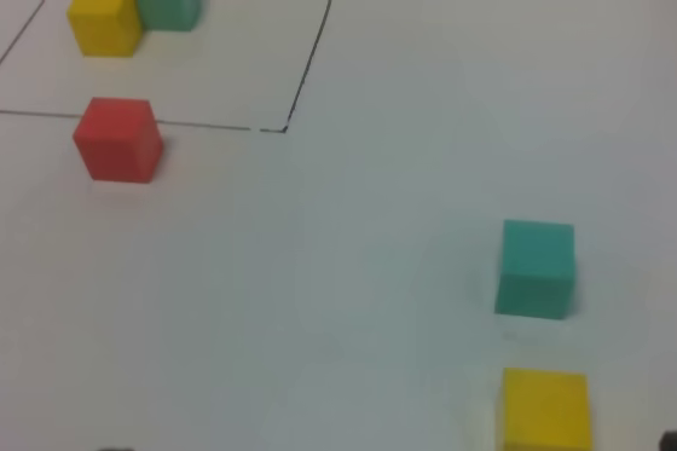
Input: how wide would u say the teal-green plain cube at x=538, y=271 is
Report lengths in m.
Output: It's about 0.039 m across.
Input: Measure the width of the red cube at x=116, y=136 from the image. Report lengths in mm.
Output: About 57 mm across.
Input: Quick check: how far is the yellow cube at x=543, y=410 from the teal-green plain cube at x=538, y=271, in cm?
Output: 8.6 cm or so.
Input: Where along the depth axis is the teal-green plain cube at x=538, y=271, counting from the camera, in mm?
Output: Its depth is about 403 mm.
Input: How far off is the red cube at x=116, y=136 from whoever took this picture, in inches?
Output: About 18.9 in from the camera.
